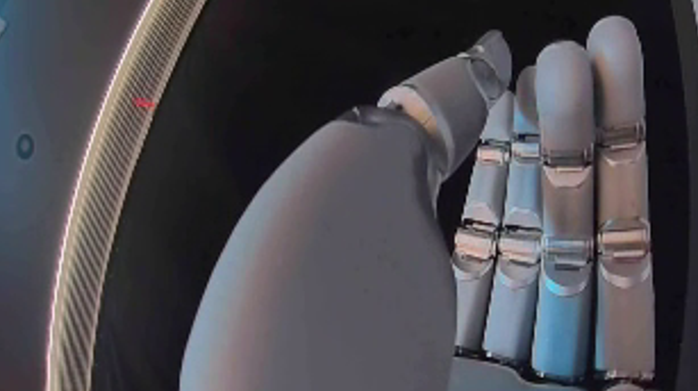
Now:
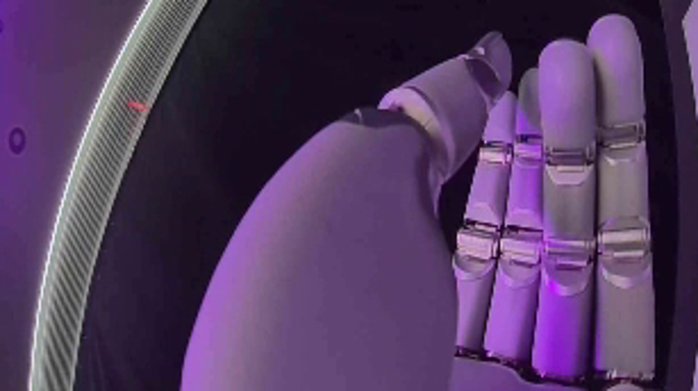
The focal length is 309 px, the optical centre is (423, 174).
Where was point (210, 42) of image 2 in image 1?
[213, 35]
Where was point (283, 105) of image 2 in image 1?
[289, 90]
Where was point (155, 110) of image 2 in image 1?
[162, 105]
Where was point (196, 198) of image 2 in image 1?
[206, 189]
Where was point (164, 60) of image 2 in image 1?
[169, 57]
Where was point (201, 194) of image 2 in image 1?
[210, 184]
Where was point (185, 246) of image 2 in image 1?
[196, 237]
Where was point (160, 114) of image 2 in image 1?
[166, 110]
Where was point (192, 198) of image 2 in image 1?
[202, 189]
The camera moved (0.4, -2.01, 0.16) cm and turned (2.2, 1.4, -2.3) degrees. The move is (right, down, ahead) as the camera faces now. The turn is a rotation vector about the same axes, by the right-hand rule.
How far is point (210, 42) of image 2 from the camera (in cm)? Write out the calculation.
Match in image 1: (213, 35)
Lens distortion: too large to triangulate
Depth ≈ 109.5 cm
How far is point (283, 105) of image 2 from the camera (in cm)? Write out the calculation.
Match in image 1: (289, 90)
Lens distortion: too large to triangulate
Depth ≈ 81.6 cm
